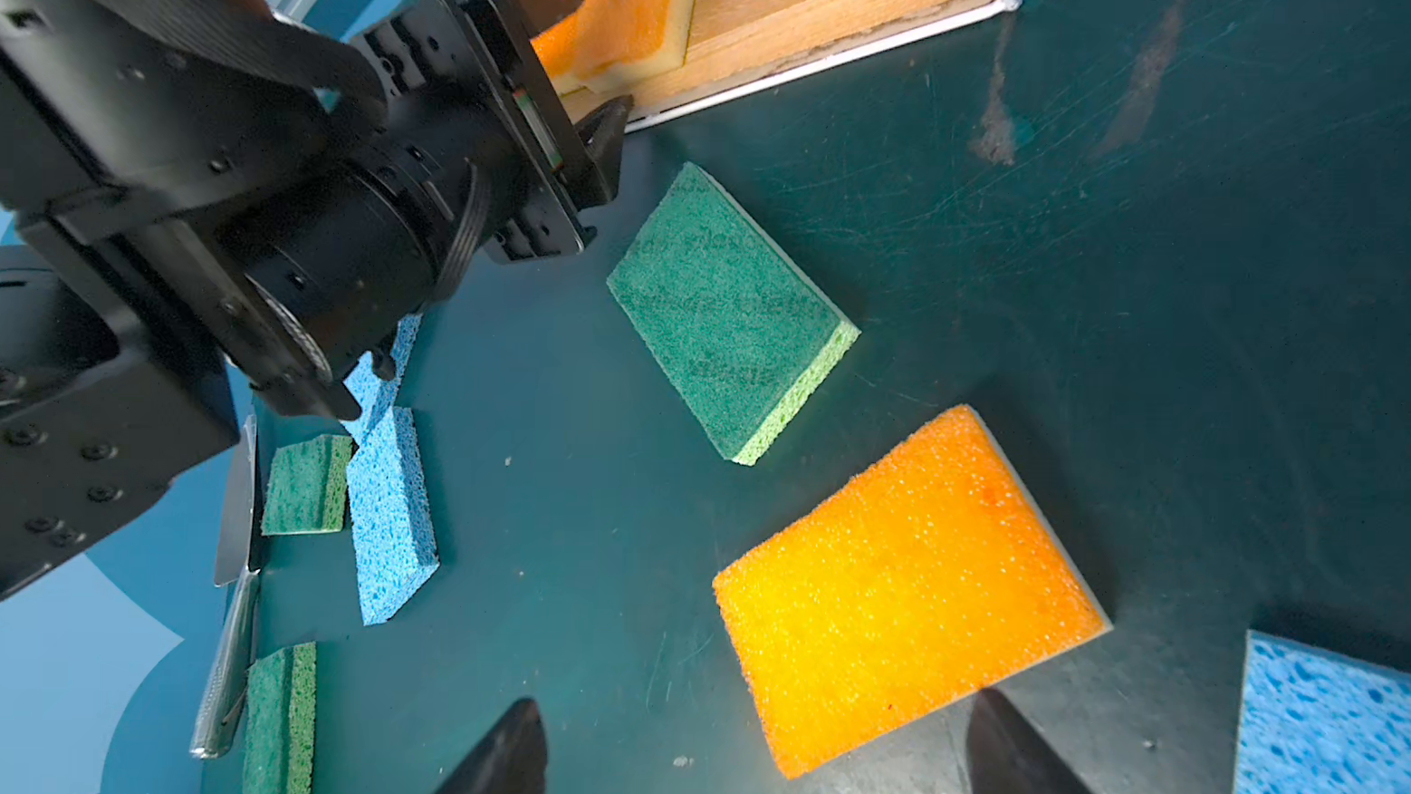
Verify: width of the green sponge at (747, 337) > 0.04m? Answer in JSON.
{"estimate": true}

Actual length of the orange sponge at (922, 590), please. [m] Answer in JSON.
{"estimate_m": 0.114}

Which is at less depth: the blue sponge at (385, 477) or the green sponge at (747, 337)? Answer in JSON.
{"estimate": "green sponge"}

